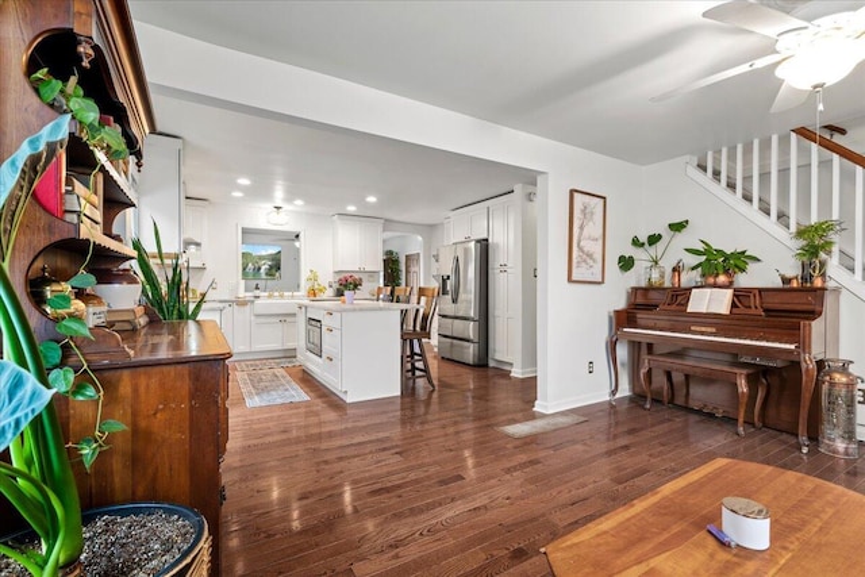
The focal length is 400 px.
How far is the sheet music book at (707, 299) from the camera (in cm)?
331.8
